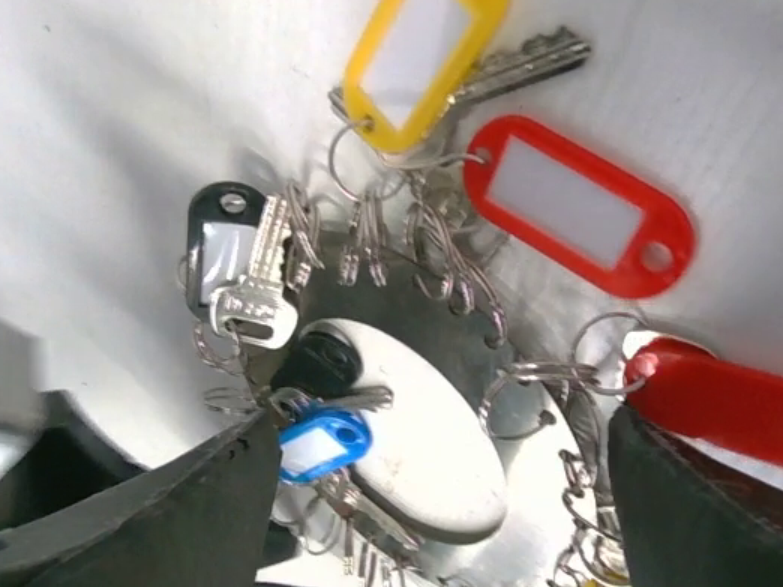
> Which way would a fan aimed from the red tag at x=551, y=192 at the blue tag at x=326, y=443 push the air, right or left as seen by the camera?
left
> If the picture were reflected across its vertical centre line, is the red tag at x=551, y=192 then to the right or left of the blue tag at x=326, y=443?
left
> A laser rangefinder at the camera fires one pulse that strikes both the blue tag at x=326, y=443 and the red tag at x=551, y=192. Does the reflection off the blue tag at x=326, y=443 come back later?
yes
